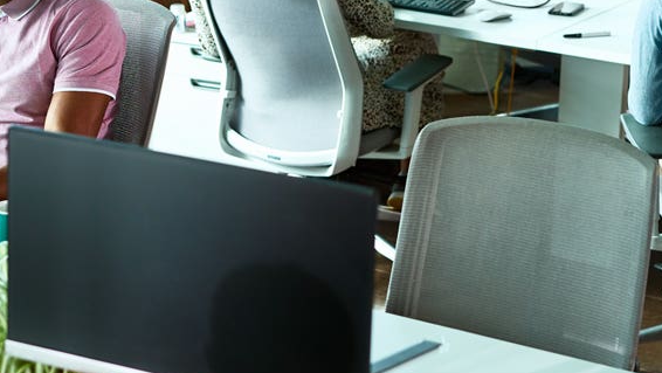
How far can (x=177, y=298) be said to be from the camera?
189 centimetres

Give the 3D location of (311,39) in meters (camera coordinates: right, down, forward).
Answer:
(-0.05, -0.38, 3.97)

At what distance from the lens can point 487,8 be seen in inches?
178

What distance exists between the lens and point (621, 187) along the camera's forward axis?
2614 mm

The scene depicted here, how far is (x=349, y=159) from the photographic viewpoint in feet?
13.6

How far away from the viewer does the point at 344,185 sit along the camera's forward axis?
1.75 meters

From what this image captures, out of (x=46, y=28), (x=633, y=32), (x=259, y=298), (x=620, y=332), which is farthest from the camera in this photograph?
(x=633, y=32)

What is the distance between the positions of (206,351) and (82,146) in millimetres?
293

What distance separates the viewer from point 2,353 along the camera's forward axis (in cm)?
204

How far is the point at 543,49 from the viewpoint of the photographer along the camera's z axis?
417 cm

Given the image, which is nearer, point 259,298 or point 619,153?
point 259,298

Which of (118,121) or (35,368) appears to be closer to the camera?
(35,368)

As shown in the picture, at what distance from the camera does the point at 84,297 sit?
194cm

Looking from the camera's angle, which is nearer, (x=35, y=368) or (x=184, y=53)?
(x=35, y=368)

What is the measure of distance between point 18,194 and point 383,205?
3.04 meters

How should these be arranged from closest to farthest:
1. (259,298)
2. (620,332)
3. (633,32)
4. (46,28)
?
(259,298), (620,332), (46,28), (633,32)

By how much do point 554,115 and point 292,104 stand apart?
70.2 inches

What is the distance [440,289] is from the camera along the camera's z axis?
272 centimetres

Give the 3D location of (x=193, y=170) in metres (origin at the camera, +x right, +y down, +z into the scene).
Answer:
(-0.16, -0.02, 1.83)

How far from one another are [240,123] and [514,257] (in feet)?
5.63

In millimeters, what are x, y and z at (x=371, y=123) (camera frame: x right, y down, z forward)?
(112, -176, 4329)

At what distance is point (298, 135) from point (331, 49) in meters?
0.33

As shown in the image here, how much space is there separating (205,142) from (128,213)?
102 inches
